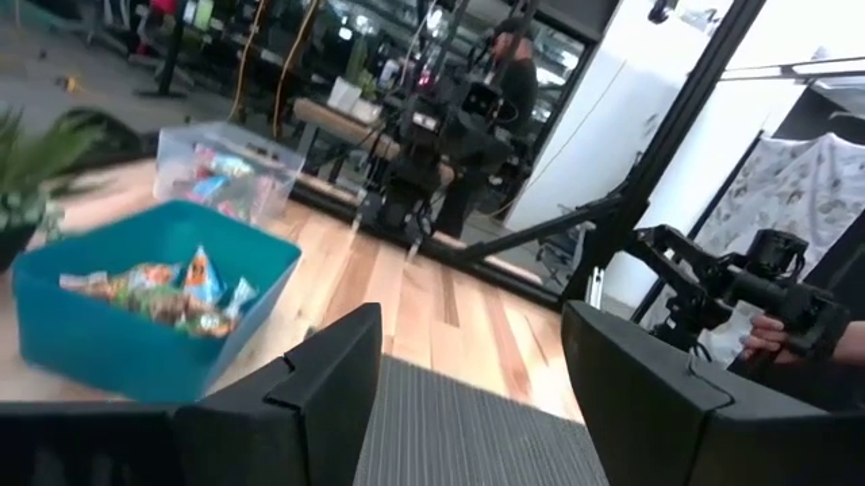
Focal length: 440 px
required lateral move for the blue bin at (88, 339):
Left.
camera depth of the blue bin:
255 mm.
